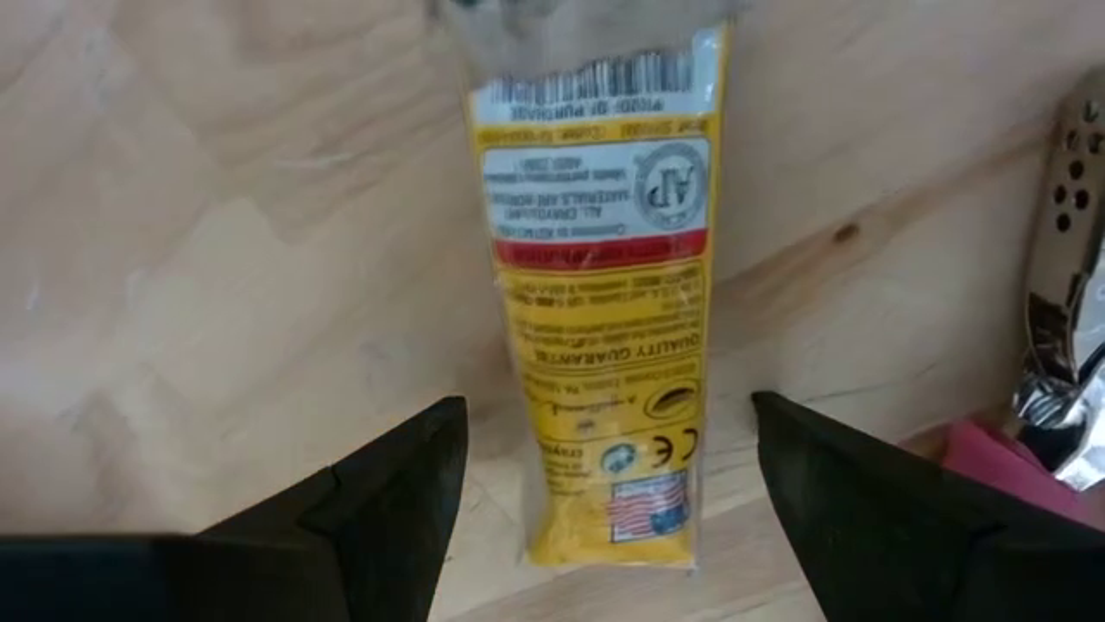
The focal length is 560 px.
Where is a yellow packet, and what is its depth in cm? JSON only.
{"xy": [591, 294], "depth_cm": 8.8}
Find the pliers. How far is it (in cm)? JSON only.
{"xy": [1069, 294], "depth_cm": 9.3}
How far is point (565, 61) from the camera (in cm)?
7.7
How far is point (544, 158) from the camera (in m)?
0.08
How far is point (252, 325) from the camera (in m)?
0.12
